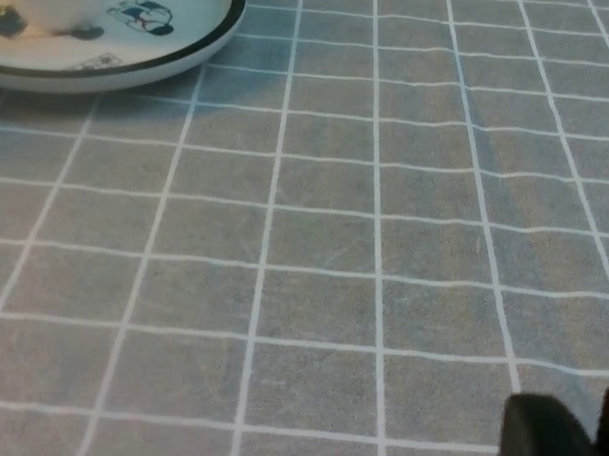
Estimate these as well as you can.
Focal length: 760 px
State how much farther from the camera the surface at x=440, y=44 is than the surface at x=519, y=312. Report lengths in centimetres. 16.2 cm.
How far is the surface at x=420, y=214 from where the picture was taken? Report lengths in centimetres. 34.6 cm.
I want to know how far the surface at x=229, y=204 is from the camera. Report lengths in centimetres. 34.3 cm.
